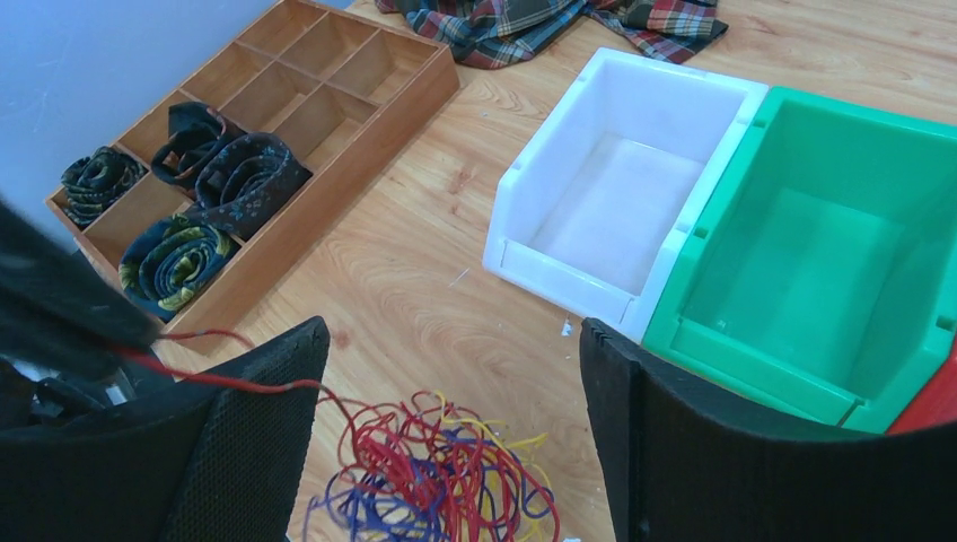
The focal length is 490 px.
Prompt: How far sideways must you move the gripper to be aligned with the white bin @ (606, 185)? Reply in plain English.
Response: Best guess: 112 mm to the right.

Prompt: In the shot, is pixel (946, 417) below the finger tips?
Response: Yes.

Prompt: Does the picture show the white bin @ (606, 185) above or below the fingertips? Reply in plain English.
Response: In the picture, the white bin @ (606, 185) is above the fingertips.

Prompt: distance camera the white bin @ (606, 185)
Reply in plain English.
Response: That's 392 mm.

